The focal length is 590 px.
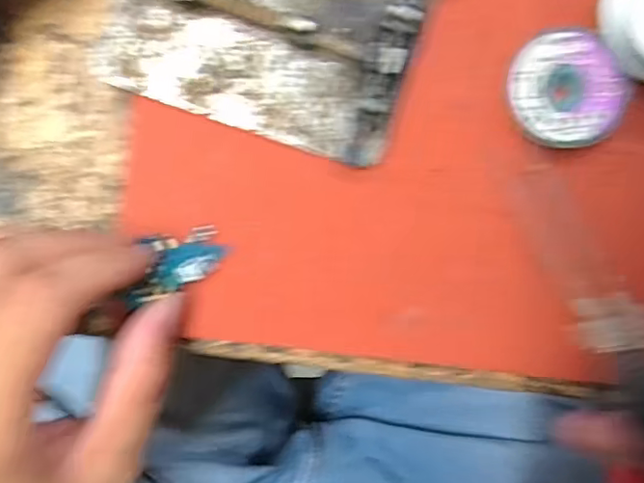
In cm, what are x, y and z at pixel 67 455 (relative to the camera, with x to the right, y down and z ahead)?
(-8.6, 7.2, 19.7)

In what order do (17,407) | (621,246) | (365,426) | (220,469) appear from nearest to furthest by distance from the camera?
(17,407), (621,246), (220,469), (365,426)

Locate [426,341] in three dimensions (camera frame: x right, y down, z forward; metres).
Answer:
(0.043, 0.041, 0.241)

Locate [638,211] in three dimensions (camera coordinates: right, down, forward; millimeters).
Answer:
(126, -12, 233)

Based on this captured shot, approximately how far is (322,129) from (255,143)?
0.027 m

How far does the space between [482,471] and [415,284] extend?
0.723 ft

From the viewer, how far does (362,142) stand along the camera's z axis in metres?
0.230

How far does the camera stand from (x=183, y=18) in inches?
9.15

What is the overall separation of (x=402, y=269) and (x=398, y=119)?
60 millimetres

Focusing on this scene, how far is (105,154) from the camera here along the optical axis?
0.792ft

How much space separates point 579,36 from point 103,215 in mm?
198

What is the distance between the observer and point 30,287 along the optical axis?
0.604 feet

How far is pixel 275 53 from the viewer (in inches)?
9.20

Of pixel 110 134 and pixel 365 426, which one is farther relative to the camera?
pixel 365 426

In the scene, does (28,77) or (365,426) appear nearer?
(28,77)

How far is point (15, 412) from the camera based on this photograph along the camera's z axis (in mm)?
173

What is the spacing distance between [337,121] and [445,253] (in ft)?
0.221

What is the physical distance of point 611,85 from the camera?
0.226 m

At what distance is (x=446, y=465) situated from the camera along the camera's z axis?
1.328 ft

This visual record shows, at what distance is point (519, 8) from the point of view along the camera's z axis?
242mm

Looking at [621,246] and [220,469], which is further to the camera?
[220,469]

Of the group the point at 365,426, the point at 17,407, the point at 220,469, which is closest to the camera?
the point at 17,407
